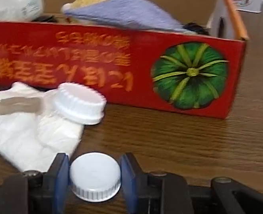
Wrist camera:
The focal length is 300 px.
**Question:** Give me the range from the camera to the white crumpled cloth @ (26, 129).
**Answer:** I'd estimate 20.7cm.

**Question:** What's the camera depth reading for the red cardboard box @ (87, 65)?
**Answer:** The red cardboard box @ (87, 65) sits about 23.8cm away.

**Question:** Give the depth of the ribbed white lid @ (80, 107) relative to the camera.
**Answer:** It's roughly 21.5cm from the lens.

